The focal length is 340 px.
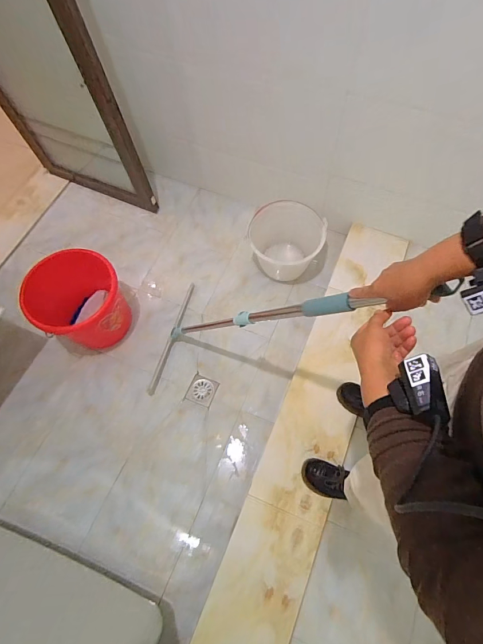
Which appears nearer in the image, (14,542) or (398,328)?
(398,328)

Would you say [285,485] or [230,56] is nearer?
[285,485]

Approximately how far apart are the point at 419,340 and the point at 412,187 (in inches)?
21.90

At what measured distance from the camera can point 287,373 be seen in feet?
4.27

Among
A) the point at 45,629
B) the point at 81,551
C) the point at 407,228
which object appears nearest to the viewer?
the point at 45,629

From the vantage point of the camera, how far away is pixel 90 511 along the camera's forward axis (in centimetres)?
110.8

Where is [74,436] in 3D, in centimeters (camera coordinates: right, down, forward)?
(-57.0, 39.7, 119.2)

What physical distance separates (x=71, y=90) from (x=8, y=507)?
139.5cm

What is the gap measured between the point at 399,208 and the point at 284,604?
137.6 centimetres

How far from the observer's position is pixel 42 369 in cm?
133.0

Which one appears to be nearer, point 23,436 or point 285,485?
point 285,485

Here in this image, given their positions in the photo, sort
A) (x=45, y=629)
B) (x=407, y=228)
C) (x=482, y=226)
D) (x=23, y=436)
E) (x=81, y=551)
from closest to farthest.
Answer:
(x=482, y=226)
(x=45, y=629)
(x=81, y=551)
(x=23, y=436)
(x=407, y=228)

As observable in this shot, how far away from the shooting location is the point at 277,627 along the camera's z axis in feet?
2.95

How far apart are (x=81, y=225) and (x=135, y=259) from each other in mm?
295

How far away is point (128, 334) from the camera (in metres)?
1.35

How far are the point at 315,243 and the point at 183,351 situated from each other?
0.71m

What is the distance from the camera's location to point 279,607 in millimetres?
914

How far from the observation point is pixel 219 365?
132.6 cm

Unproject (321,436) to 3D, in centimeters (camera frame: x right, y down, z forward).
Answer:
(26.5, 38.1, 109.2)

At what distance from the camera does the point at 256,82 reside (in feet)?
3.88

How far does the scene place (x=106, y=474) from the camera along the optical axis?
1150 millimetres

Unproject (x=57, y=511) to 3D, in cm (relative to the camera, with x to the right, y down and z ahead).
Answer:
(-58.8, 61.3, 110.9)

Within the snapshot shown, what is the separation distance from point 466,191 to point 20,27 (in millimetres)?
1496
